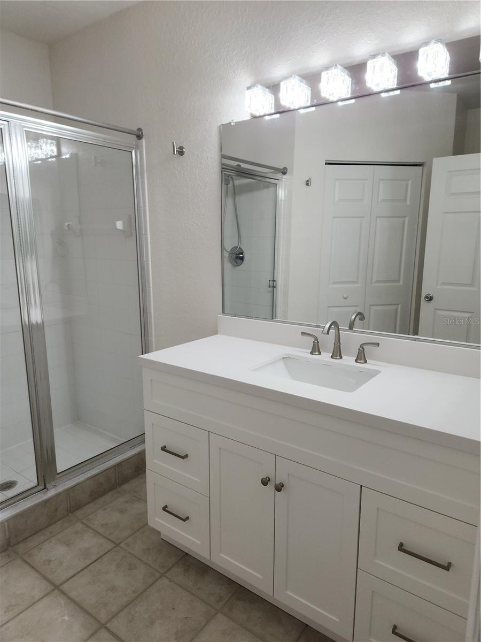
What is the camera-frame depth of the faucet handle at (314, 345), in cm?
186.6
